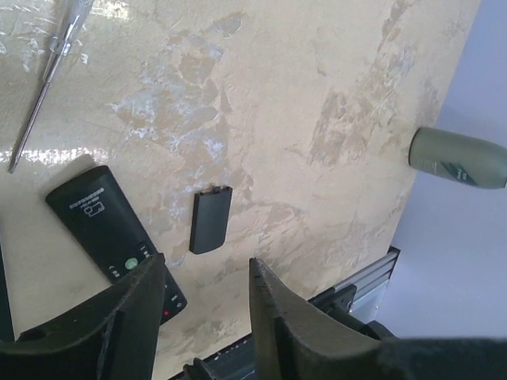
Query: By how much, and which way, is the black remote near column 91, row 204 off to the side of the gripper (inches)? A rough figure will do.
Result: left 3 inches
Query: How far are the tips of the gripper jaws from the thin metal rod near column 17, row 153 (inches)? A rough figure will do.
Result: 5 inches
Query: Is the gap between the fingertips and the small black cover near column 212, row 204 smaller than 4.6 inches? Reply YES or NO.
Result: NO
Query: How far does the black remote near column 91, row 204 lie from the point of view of this shot (inches)? A rough figure will do.
Result: 8 inches
